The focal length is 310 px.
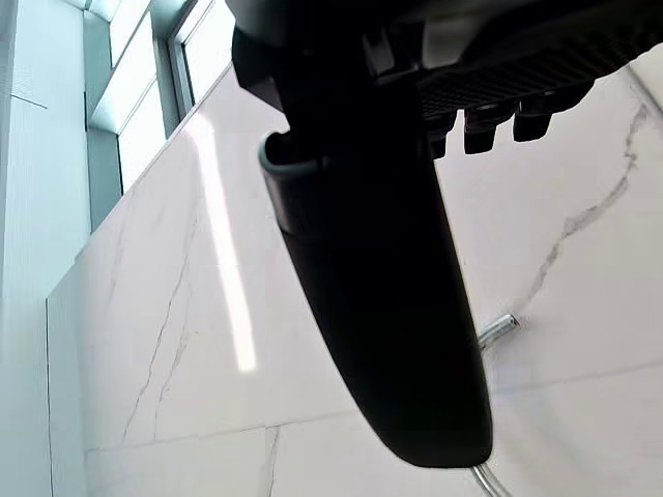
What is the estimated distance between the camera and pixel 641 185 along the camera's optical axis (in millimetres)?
229

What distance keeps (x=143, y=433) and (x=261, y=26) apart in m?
0.765

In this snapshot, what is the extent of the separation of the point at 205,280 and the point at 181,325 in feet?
0.342

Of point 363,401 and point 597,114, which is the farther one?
point 597,114

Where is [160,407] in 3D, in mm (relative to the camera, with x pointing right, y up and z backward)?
(-326, -284, -574)

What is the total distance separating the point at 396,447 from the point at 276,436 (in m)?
0.401

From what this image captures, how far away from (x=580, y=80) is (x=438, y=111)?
0.027 metres

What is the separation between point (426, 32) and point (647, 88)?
26.4cm

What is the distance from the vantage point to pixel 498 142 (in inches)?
11.60

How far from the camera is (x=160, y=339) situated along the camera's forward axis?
1.966ft

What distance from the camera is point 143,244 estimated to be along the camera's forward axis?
0.678 m

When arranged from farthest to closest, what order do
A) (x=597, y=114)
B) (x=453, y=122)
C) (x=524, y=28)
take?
(x=597, y=114) → (x=453, y=122) → (x=524, y=28)

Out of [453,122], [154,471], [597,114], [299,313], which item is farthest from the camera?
[154,471]

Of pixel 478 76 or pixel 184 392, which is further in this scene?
pixel 184 392

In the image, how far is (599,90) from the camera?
249 millimetres

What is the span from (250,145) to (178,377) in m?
0.416

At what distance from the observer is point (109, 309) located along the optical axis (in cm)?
75.2

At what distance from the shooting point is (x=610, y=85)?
0.797 ft

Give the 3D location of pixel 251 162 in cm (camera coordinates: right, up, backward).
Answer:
(-13.4, 14.0, -48.4)

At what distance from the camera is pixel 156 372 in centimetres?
59.2

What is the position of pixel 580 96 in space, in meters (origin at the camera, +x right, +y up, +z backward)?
(0.078, 0.050, -0.100)

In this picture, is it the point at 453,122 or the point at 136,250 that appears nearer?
the point at 453,122

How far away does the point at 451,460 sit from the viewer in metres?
0.064
